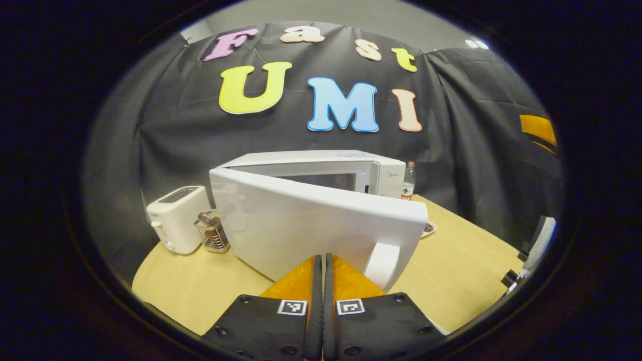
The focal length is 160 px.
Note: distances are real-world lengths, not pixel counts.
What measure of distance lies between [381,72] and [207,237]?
118.5 centimetres

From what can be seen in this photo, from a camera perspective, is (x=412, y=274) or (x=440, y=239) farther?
(x=440, y=239)

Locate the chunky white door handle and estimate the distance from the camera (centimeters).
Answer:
(382, 263), 10.9 centimeters

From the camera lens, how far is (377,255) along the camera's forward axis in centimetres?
11.6

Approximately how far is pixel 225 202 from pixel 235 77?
0.70 metres

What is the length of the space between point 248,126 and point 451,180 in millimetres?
1301

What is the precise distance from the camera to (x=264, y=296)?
74 mm

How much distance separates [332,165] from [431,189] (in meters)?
0.88

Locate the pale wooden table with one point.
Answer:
(466, 260)

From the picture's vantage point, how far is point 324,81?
2.056 ft

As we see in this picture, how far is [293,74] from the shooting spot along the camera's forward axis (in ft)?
1.93

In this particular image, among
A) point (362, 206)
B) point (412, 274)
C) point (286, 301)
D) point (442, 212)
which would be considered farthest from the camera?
point (442, 212)

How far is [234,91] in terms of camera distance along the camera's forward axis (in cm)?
53.3

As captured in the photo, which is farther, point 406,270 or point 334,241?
point 406,270

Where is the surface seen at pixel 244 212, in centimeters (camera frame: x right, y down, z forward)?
(-11.7, 5.0, 21.8)

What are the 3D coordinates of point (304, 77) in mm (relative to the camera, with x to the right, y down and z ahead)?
(-83, -570, 604)

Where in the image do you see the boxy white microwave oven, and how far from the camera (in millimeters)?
(346, 172), 328 millimeters

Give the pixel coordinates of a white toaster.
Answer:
[176, 218]

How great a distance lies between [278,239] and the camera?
0.20 metres

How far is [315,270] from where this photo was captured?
114 mm

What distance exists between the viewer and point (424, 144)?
0.81 meters
